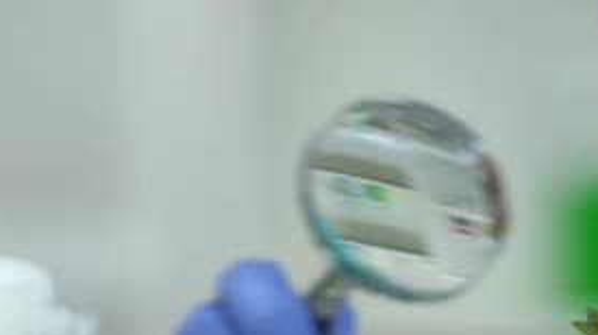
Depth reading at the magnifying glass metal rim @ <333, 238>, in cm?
The magnifying glass metal rim @ <333, 238> lies at roughly 102 centimeters from the camera.

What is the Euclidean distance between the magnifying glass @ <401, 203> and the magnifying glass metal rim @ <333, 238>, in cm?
The actual distance between the magnifying glass @ <401, 203> and the magnifying glass metal rim @ <333, 238> is close to 5 centimeters.

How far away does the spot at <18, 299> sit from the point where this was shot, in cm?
The depth of the spot at <18, 299> is 85 centimeters.

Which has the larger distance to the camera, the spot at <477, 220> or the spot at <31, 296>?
From the camera's viewpoint, the farther of the spot at <477, 220> and the spot at <31, 296> is the spot at <477, 220>.

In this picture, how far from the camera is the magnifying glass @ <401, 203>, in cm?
Relative to the camera, the magnifying glass @ <401, 203> sits at a depth of 97 centimeters.

